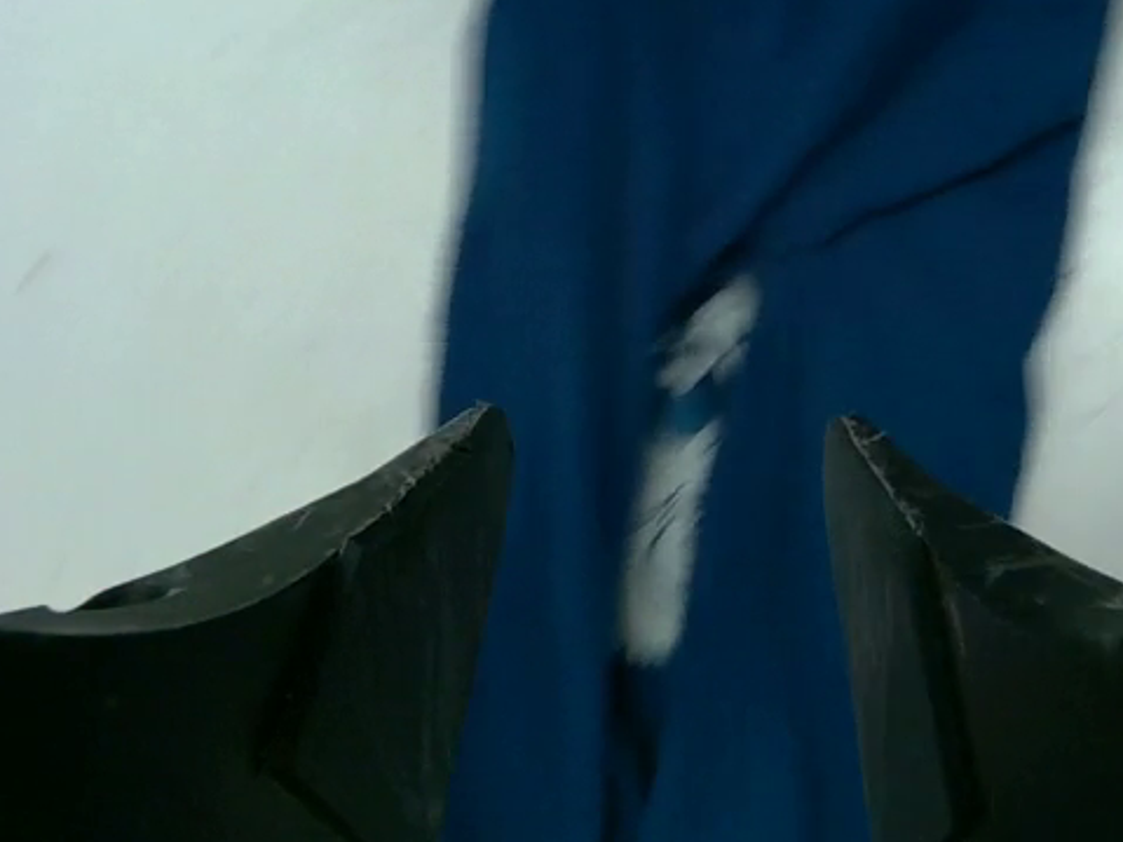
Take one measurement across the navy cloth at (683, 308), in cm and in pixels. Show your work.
Physical span: about 18.4 cm
Opposite edges: (455, 279), (1025, 352)
Span in pixels = sqrt((1025 - 455)^2 + (352 - 279)^2) = 575 px
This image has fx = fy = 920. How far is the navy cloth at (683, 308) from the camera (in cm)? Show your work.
Depth = focal length * physical span / span in pixels = 920 * 18.4 / 575 = 29.4 cm
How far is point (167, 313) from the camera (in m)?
0.355
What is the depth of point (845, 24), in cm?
27.8
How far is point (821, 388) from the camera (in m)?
0.284
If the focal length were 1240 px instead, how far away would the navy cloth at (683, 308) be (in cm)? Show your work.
Depth = focal length * physical span / span in pixels = 1240 * 18.4 / 575 = 39.7 cm
